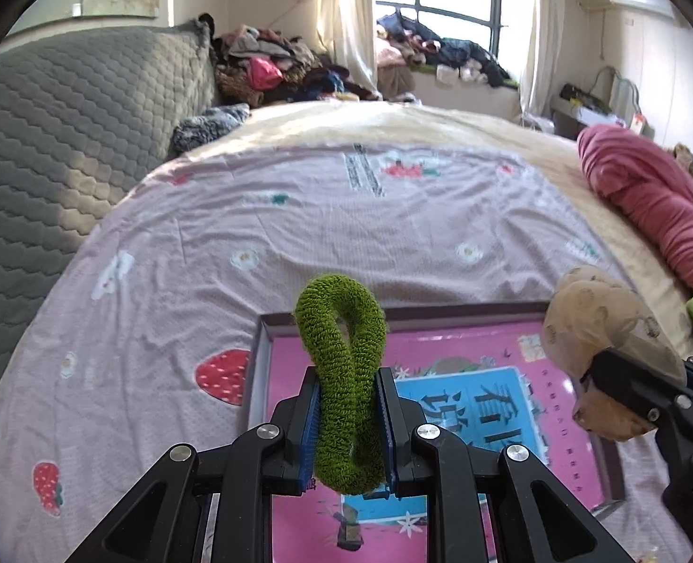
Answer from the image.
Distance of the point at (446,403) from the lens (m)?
Estimated at 0.216 meters.
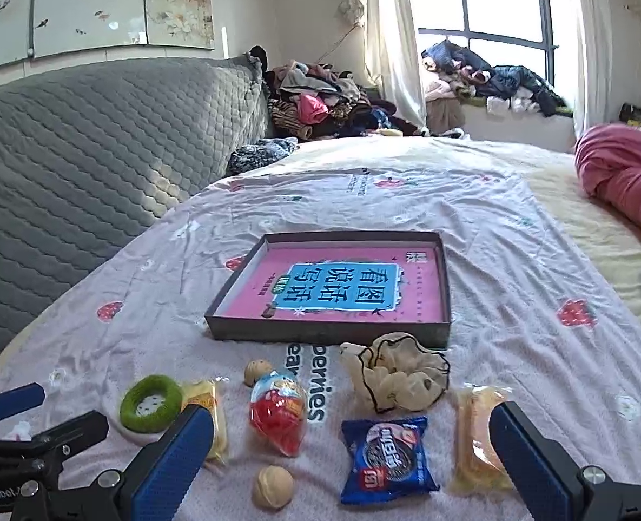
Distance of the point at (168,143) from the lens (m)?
Estimated at 1.033 meters.
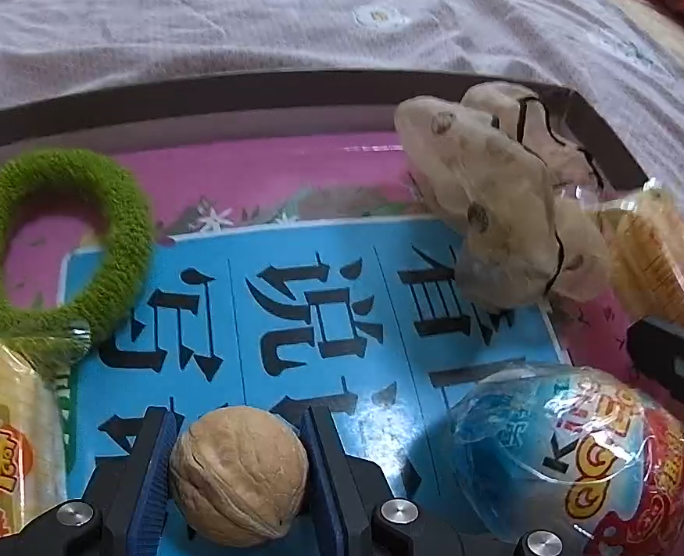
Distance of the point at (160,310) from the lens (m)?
Estimated at 0.145 meters.
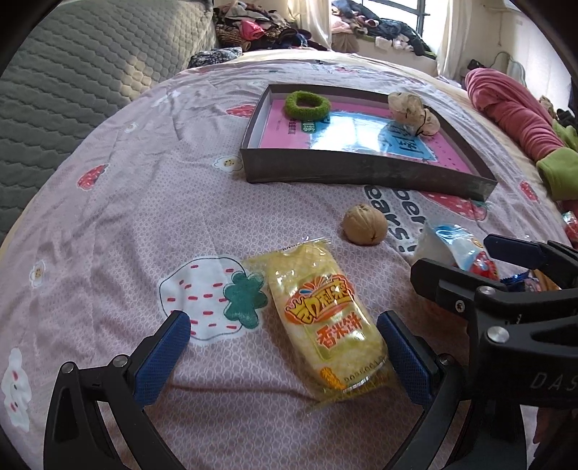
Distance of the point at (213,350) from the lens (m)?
Estimated at 0.108 meters.
